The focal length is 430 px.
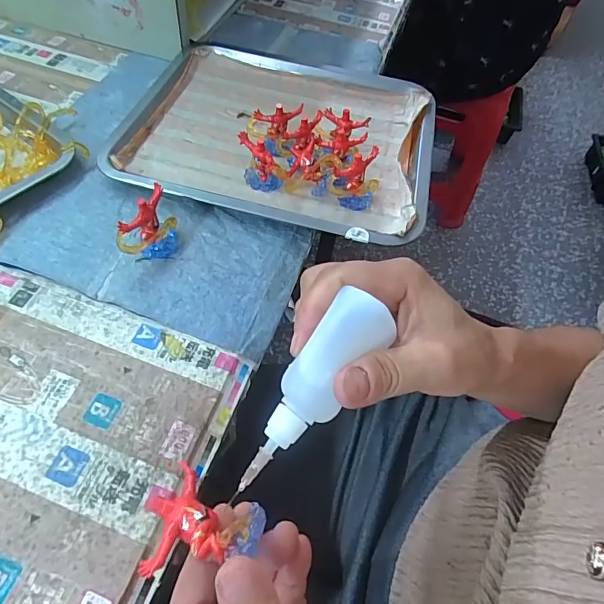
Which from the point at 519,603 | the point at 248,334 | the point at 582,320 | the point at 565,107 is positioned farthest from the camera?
the point at 565,107

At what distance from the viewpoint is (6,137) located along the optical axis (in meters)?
0.400

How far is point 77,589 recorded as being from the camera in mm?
248

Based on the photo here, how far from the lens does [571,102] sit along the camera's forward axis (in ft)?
5.870

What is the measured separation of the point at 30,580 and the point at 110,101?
438 millimetres

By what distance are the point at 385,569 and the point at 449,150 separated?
1.504 m

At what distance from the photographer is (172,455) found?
0.288 metres

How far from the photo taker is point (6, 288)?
332 millimetres

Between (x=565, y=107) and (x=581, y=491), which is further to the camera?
(x=565, y=107)

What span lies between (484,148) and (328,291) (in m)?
1.177

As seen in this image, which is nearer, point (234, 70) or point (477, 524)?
point (477, 524)

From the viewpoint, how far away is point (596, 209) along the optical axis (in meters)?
1.490

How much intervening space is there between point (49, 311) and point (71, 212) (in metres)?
0.101

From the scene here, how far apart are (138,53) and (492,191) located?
51.12 inches

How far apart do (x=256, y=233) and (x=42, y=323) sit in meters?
0.182

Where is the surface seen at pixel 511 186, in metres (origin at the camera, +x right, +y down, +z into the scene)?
(0.731, -0.412, 1.505)

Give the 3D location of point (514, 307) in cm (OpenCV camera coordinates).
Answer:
(59.6, 0.7, 125.3)

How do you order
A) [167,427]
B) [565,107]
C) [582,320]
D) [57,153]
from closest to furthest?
[167,427] → [57,153] → [582,320] → [565,107]

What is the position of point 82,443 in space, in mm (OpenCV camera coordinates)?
(-142, 89, 285)

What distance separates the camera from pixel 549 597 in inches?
8.66

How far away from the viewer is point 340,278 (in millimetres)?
217

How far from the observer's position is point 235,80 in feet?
1.639
